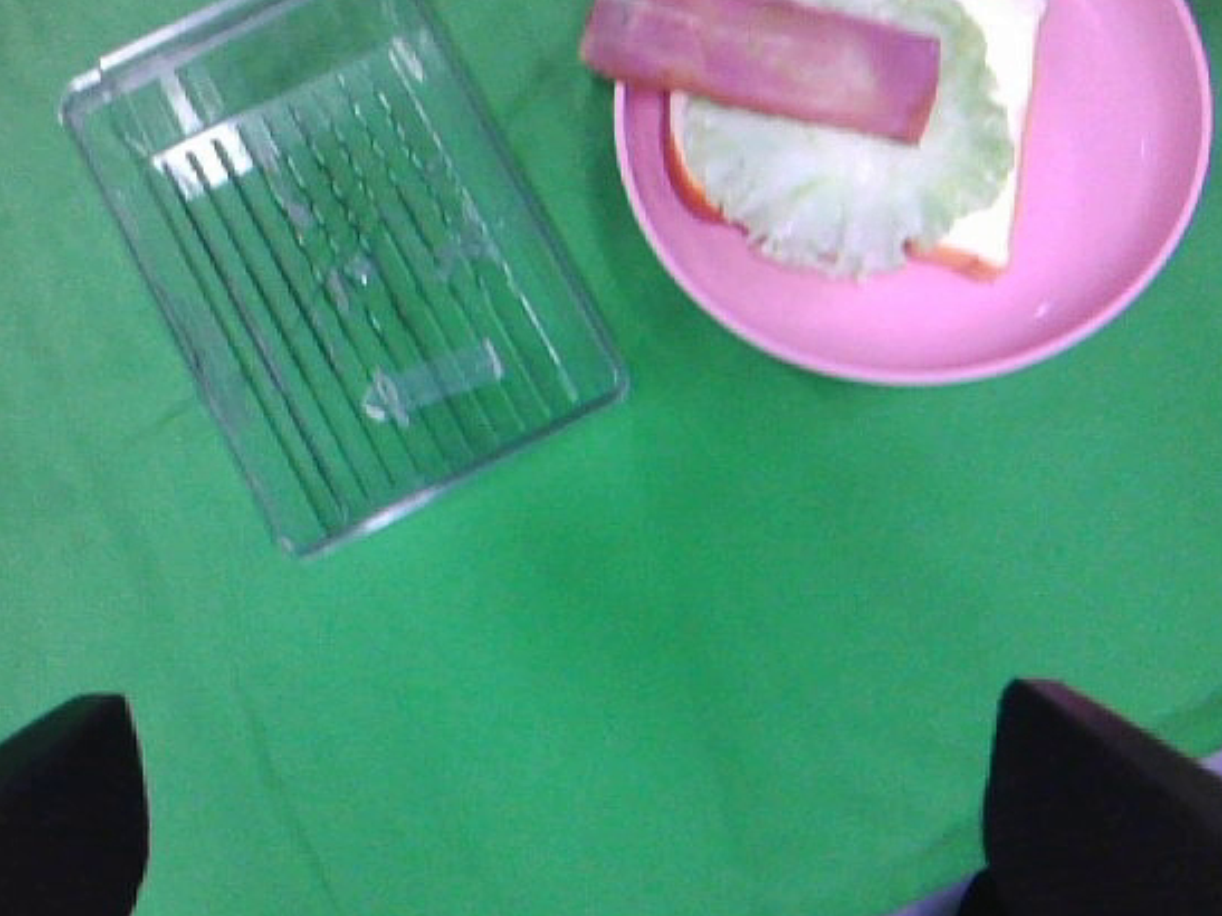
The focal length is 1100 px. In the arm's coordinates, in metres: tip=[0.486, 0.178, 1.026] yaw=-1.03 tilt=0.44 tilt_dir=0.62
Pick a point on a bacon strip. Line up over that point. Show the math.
Bacon strip: pixel (774, 54)
Where the gripper would land: (574, 623)
Offset right in the image ≈ 0.068 m
Offset up in the image ≈ 0.206 m
Image right, in the arm's axes = (cos(yaw), sin(yaw)) = (cos(-1.03), sin(-1.03)) = (0.515, -0.857)
Image up, in the arm's axes = (-sin(yaw), cos(yaw)) = (0.857, 0.515)
Move = offset right × image right + offset up × image up = 0.068 × (0.515, -0.857) + 0.206 × (0.857, 0.515) = (0.212, 0.048) m
Goal = tip + move = (0.486, 0.178) + (0.212, 0.048) = (0.698, 0.226) m
Distance to move = √(0.212² + 0.048²) = 0.217 m
Already lined up (within 0.02 m)? 0.217 ≥ 0.02, so no
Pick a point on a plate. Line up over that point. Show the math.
Plate: pixel (1120, 112)
Where the gripper would land: (574, 623)
Offset right in the image ≈ 0.201 m
Offset up in the image ≈ 0.194 m
Image right, in the arm's axes = (cos(yaw), sin(yaw)) = (cos(-1.03), sin(-1.03)) = (0.515, -0.857)
Image up, in the arm's axes = (-sin(yaw), cos(yaw)) = (0.857, 0.515)
Move = offset right × image right + offset up × image up = 0.201 × (0.515, -0.857) + 0.194 × (0.857, 0.515) = (0.270, -0.072) m
Goal = tip + move = (0.486, 0.178) + (0.270, -0.072) = (0.756, 0.106) m
Distance to move = √(0.270² + (-0.072)²) = 0.279 m
Already lined up (within 0.02 m)? 0.279 ≥ 0.02, so no
